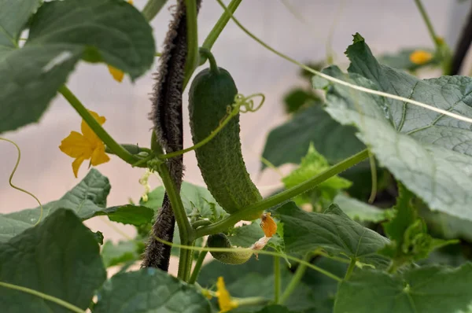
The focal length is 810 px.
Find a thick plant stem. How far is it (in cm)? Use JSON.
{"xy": [282, 195], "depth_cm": 52.2}
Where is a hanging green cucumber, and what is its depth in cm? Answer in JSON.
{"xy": [223, 143], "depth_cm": 52.3}
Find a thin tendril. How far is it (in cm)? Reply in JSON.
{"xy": [257, 252], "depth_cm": 53.7}
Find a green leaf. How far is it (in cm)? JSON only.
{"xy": [330, 234], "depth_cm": 55.6}
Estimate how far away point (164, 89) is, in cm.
49.1
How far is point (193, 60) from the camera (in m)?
0.49
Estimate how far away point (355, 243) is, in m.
0.56
